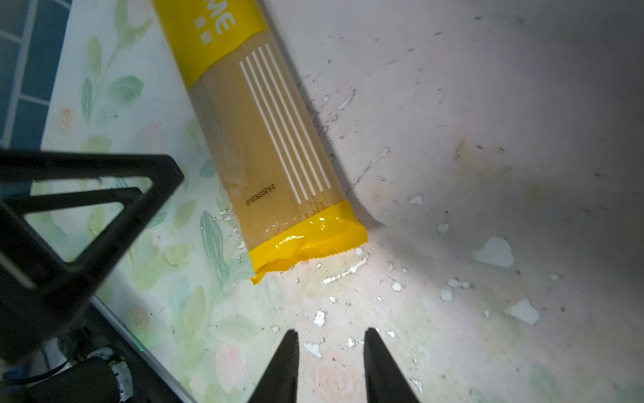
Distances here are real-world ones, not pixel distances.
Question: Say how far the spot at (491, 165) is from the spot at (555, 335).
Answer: about 9.9 centimetres

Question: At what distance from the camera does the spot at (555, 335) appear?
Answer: about 13.2 centimetres

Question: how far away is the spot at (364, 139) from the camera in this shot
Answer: about 16.1 centimetres

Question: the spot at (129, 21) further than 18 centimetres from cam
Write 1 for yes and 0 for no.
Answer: 1

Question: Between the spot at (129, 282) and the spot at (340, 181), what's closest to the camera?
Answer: the spot at (340, 181)

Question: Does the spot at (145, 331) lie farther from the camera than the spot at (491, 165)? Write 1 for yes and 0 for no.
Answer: 1

